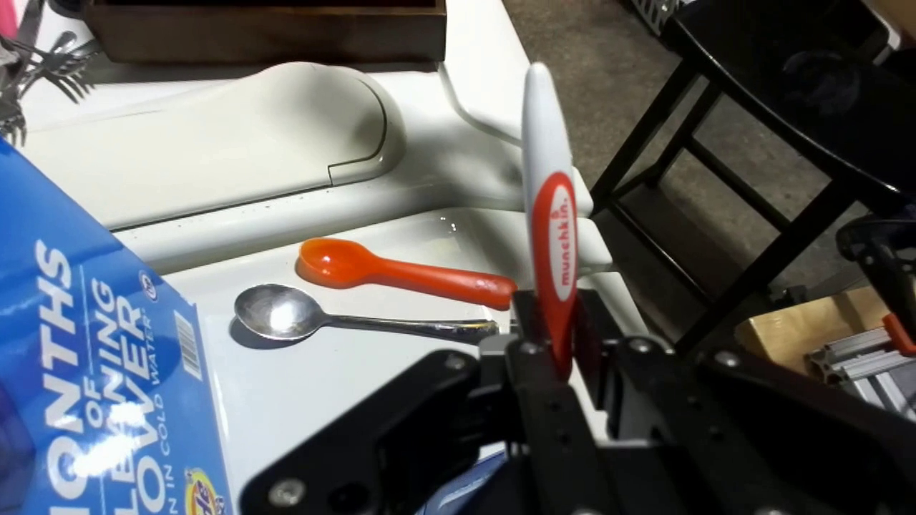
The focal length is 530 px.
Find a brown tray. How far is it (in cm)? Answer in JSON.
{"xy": [348, 31], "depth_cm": 45.5}
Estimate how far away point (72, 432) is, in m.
0.186
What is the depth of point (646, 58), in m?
1.912
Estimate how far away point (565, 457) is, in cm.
8.4
